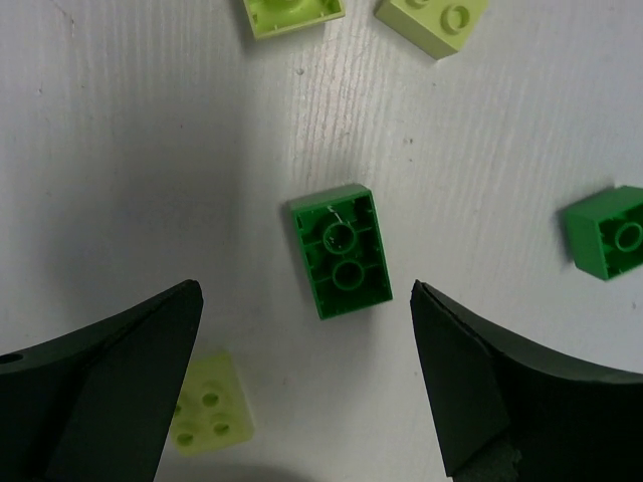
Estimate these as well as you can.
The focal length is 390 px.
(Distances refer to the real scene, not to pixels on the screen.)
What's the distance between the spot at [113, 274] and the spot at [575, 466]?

16.9cm

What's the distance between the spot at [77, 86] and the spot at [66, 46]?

1.4cm

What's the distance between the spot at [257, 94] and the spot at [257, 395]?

14.0cm

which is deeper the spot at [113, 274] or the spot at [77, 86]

The spot at [113, 274]

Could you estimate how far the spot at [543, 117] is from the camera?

17.3cm

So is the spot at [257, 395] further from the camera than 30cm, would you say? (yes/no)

No

